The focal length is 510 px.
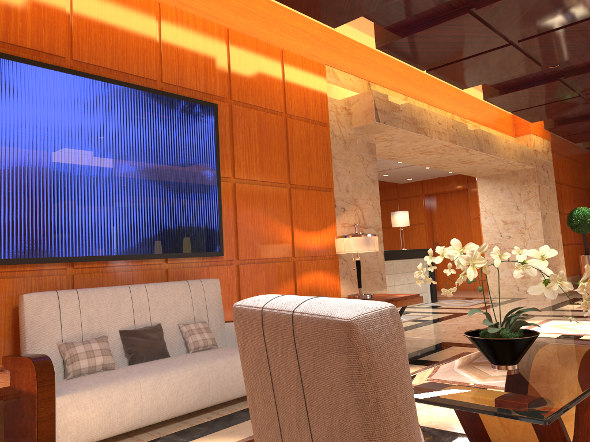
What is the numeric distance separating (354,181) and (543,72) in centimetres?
299

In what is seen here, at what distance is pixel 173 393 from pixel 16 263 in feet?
4.46

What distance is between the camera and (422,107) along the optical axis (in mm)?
8231

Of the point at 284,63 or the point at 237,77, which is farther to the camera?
the point at 284,63

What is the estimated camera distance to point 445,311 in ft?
30.1

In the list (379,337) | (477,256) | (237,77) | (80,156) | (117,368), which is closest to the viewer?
(379,337)

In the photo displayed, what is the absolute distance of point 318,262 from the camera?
5.79m

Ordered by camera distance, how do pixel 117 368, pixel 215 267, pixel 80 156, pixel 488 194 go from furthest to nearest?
pixel 488 194 → pixel 215 267 → pixel 80 156 → pixel 117 368

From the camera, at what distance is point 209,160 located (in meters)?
4.74

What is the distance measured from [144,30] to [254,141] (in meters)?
1.50

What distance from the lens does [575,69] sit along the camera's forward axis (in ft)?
22.4

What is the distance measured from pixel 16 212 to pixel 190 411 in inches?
70.7

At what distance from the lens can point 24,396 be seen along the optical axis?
2888 mm

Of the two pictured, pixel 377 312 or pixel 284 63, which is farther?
pixel 284 63

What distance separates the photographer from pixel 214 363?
3674 mm

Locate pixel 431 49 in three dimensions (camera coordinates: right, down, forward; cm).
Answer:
(152, -167, 566)

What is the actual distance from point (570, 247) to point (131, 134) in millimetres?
12617

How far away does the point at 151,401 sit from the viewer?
10.7 ft

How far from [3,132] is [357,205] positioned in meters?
4.20

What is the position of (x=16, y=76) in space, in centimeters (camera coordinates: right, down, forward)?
(-194, -87, 357)

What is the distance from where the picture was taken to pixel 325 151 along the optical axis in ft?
20.1

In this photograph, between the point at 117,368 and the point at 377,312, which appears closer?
the point at 377,312

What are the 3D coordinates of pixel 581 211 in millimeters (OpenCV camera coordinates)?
(6869, 262, 12259)
